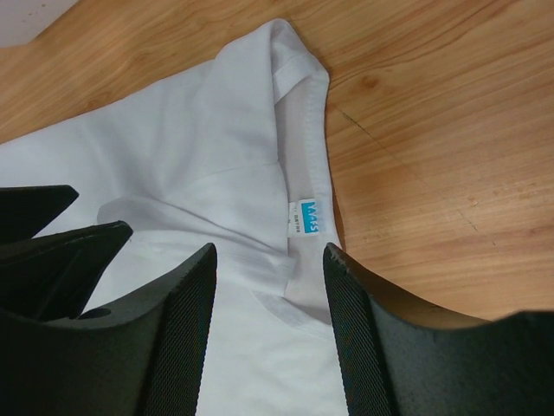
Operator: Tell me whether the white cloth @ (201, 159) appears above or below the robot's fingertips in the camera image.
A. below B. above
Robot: B. above
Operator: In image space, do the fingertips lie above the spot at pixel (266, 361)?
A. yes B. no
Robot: A. yes
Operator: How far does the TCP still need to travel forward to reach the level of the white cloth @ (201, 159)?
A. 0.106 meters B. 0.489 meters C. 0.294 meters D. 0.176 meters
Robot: A. 0.106 meters
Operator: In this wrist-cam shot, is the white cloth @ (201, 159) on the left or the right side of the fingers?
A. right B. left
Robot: B. left
